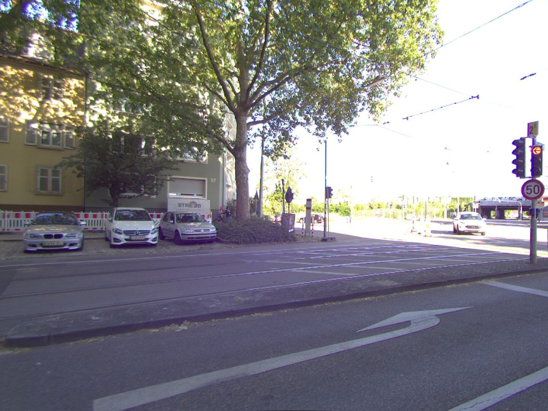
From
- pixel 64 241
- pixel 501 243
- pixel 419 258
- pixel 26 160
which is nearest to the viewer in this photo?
pixel 419 258

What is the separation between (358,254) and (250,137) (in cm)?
1034

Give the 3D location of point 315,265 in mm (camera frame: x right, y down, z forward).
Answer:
(1066, 1476, 8568)

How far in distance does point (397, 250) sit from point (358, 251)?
1.64 metres

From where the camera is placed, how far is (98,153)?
21.2 metres

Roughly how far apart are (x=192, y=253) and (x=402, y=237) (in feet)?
39.5

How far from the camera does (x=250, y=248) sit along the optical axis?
488 inches

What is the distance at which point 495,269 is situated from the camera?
7.60 meters

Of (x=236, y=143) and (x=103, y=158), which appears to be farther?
(x=103, y=158)

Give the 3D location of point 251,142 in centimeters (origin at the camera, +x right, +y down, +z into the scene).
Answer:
(-147, -406, 2297)

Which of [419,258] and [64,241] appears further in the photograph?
[64,241]

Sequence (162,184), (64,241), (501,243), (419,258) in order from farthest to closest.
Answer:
1. (162,184)
2. (501,243)
3. (64,241)
4. (419,258)

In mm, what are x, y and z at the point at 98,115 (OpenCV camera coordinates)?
(-11080, -5475, 22294)

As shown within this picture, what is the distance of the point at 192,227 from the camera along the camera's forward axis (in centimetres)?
1506

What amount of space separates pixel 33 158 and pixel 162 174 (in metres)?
7.98

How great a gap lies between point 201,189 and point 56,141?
10.3 metres

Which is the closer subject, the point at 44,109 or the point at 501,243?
the point at 501,243

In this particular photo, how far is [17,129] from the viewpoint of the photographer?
22.7m

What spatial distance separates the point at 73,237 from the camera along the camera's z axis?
1248cm

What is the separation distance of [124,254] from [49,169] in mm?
16849

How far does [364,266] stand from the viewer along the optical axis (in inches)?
334

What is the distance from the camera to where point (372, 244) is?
13969 millimetres

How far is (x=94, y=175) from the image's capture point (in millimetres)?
20143
